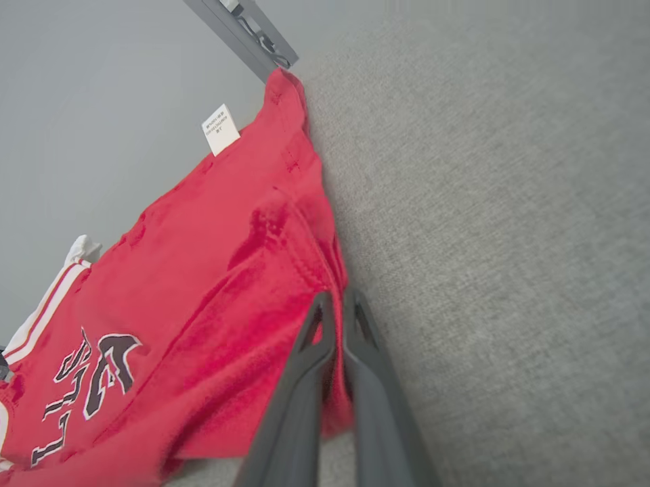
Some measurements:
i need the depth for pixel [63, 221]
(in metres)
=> It's 0.669 metres away.
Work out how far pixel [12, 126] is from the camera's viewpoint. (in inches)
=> Around 21.2 inches.
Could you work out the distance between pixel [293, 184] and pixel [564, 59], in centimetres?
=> Close to 11.1 centimetres.
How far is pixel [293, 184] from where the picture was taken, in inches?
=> It's about 6.3 inches away.
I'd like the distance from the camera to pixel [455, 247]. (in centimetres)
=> Looks like 9.9 centimetres.
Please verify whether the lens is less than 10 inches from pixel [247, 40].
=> No
